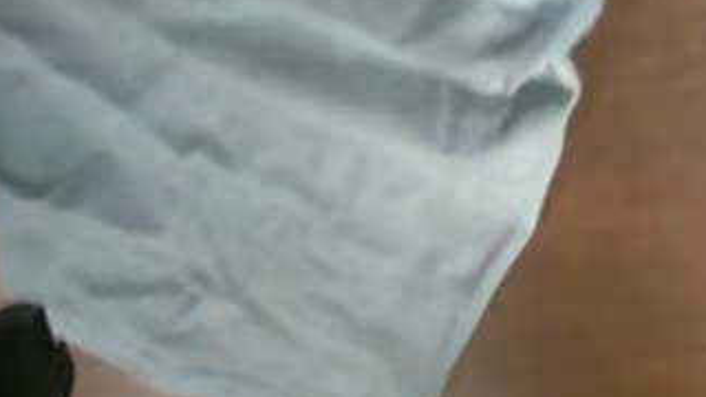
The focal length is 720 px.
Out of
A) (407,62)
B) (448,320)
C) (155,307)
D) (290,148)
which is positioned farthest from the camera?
(155,307)

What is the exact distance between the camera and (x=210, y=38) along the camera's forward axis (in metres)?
0.188

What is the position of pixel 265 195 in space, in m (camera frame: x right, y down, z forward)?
(-0.025, -0.001, 0.215)

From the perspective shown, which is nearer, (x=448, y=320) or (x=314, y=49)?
(x=314, y=49)

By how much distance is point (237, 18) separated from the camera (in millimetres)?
183

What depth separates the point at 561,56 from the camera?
163mm

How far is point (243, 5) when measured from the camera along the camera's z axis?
18.0 centimetres

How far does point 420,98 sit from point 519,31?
0.102 ft

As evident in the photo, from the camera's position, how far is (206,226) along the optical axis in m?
0.230

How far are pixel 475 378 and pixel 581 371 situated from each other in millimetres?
35

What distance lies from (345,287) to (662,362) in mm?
98

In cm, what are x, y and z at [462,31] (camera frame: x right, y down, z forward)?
(2.6, -4.0, 16.7)

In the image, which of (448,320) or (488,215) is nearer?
(488,215)

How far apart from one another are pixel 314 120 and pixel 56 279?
0.432ft

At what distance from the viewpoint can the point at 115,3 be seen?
0.190 meters

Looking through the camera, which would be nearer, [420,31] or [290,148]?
[420,31]

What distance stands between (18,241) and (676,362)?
223 millimetres

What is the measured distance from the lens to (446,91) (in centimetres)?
17.7

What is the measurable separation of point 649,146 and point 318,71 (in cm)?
8.5

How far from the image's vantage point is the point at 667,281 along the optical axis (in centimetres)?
19.2

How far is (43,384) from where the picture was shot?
3.91 inches

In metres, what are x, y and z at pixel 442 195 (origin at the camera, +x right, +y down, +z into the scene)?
(0.025, -0.001, 0.196)

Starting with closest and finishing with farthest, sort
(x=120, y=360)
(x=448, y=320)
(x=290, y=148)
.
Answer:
1. (x=290, y=148)
2. (x=448, y=320)
3. (x=120, y=360)
